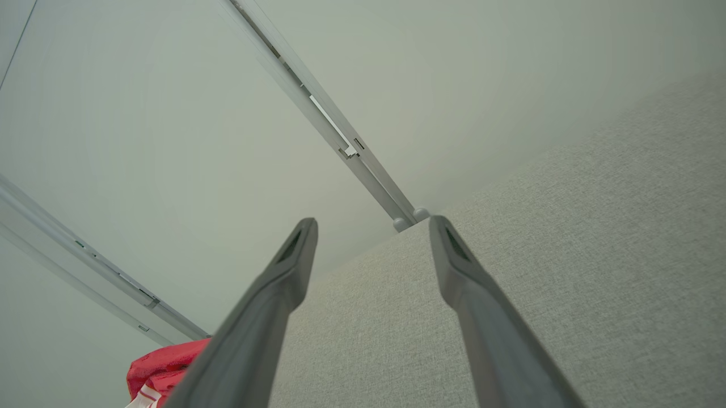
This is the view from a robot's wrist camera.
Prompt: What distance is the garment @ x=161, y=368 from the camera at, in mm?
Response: 459 millimetres

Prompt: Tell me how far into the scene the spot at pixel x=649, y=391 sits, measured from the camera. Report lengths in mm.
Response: 151 millimetres

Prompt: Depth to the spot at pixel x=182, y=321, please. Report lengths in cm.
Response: 114.0 centimetres

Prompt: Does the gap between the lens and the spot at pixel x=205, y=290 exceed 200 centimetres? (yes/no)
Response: No

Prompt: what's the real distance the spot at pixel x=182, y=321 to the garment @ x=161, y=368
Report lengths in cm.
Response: 81.9 centimetres

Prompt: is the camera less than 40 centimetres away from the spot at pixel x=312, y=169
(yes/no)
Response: No

